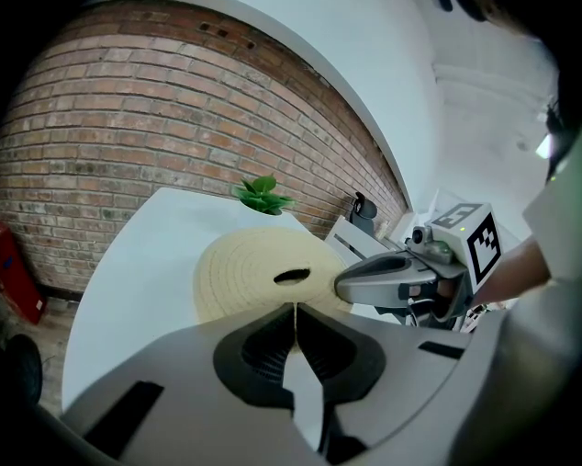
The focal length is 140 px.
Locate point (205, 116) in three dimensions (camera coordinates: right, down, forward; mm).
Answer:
(-311, -421, 367)

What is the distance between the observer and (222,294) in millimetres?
112

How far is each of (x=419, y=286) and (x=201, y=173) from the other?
0.670 meters

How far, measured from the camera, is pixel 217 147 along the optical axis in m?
0.452

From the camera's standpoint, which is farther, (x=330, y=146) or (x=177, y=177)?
(x=330, y=146)

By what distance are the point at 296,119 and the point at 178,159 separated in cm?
52.2

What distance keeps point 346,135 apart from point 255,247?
0.902 metres

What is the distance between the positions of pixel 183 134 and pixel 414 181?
2.169m

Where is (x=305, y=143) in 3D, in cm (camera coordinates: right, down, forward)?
(7.0, -44.8, 62.4)

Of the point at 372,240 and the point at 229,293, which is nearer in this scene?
the point at 229,293

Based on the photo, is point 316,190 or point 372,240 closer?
point 372,240

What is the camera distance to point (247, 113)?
0.433 meters

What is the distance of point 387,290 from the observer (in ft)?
0.374

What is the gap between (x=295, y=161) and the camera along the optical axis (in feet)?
2.142

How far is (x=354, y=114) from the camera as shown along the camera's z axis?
2.115 feet

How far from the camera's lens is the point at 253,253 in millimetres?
158

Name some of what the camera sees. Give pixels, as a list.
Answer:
- lid [254,268]

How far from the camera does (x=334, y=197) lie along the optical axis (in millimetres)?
939
